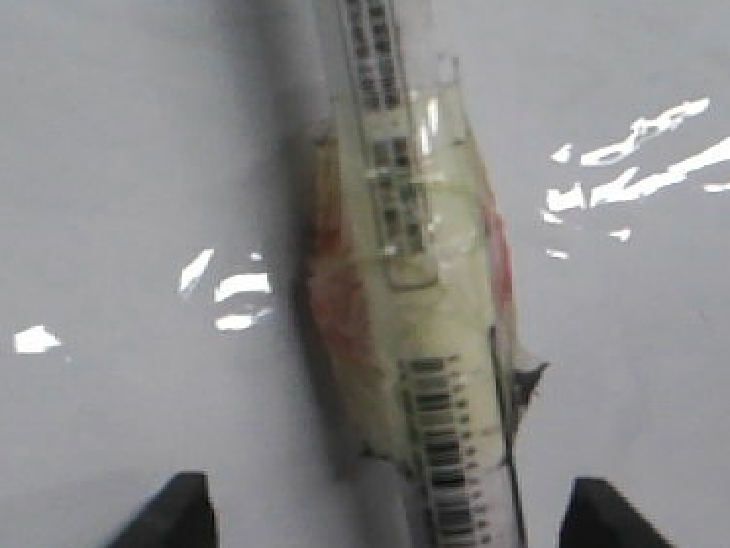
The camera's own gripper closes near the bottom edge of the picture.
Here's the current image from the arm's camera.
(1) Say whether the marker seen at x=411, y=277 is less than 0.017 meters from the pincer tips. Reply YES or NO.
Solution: NO
